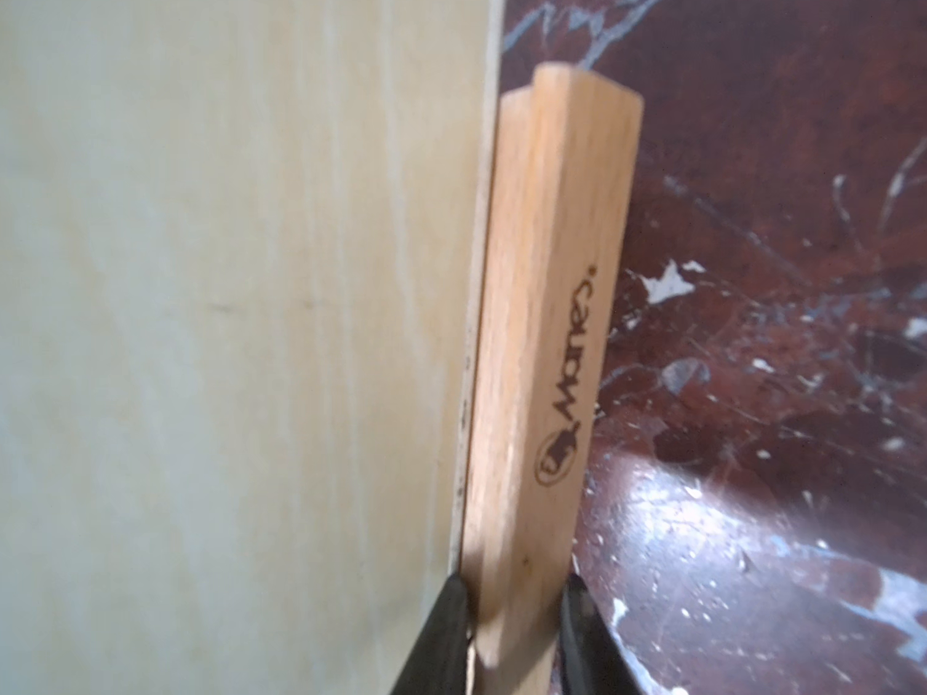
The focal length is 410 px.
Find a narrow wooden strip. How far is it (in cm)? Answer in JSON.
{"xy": [567, 172], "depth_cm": 6.0}
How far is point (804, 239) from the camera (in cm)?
9.5
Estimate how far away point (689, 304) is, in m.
0.11
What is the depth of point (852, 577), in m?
0.10
